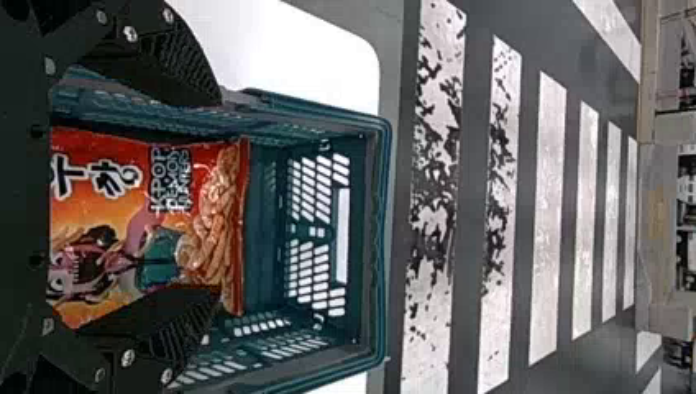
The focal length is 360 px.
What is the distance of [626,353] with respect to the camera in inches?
180.72

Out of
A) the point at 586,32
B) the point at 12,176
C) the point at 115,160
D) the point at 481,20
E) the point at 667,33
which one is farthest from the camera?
the point at 667,33

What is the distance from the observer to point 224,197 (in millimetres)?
314

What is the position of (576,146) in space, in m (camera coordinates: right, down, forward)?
(2.118, -0.449, 3.271)

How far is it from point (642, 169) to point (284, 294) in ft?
20.39

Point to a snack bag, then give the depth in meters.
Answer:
(123, 222), 0.258 meters

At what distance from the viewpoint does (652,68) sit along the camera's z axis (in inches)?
190.85

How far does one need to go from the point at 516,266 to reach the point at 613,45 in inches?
129.49

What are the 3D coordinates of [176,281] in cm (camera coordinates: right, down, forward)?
(-14.1, 7.1, 29.0)

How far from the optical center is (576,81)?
10.660 feet

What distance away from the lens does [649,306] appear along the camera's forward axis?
16.347 ft

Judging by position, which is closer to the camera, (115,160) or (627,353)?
(115,160)

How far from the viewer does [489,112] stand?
2213mm

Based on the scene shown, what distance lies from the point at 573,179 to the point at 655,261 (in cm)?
356.3

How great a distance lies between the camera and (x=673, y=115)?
480.5 cm

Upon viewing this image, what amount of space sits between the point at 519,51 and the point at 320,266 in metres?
2.68

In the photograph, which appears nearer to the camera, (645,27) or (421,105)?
(421,105)

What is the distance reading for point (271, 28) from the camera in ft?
1.33
